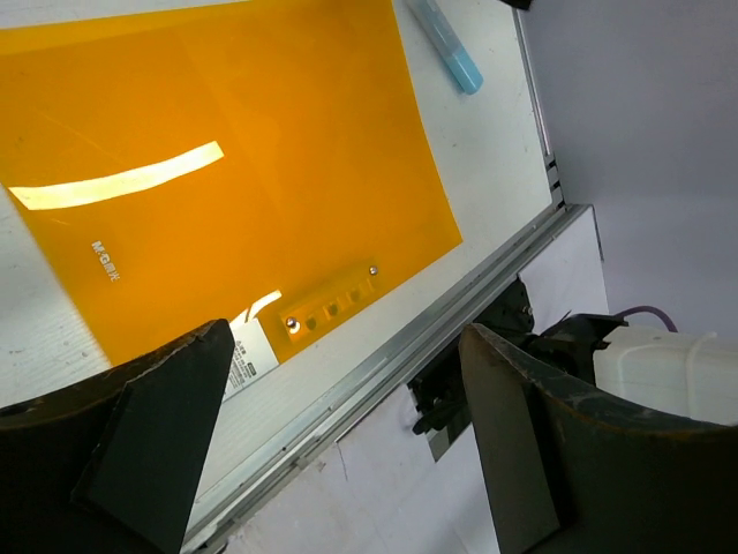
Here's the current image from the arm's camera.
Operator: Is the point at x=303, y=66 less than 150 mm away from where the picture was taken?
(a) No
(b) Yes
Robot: a
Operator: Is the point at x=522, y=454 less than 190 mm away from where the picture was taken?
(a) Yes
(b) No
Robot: a
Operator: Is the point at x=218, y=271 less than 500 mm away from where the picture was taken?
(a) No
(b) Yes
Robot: b
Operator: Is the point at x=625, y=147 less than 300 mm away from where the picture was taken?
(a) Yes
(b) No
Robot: b
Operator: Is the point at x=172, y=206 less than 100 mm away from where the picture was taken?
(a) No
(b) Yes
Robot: a
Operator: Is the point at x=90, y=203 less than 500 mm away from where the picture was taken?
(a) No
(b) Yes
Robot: b
